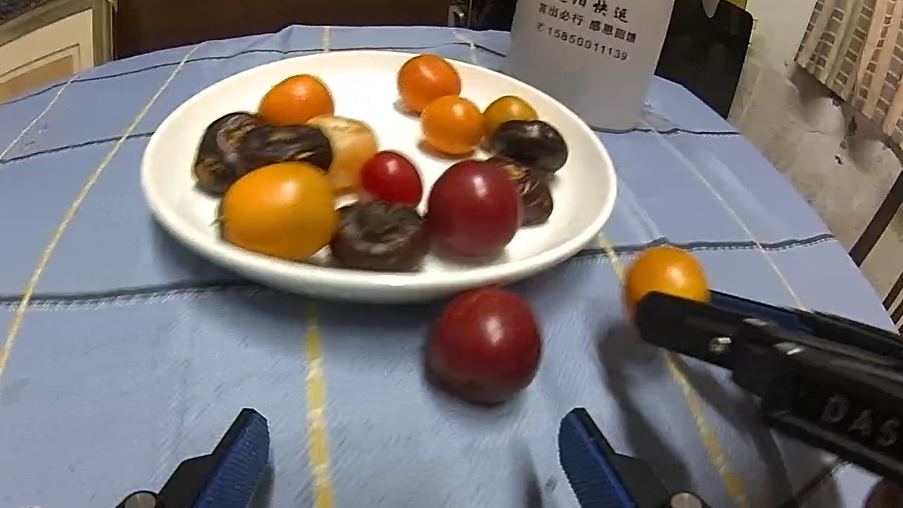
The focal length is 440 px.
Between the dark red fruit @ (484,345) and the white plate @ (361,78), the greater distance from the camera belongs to the white plate.
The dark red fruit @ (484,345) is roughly 1.4 in across.
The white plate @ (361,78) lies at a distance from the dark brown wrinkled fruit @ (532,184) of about 7.0 in.
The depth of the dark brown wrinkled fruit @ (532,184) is 8.0 in.
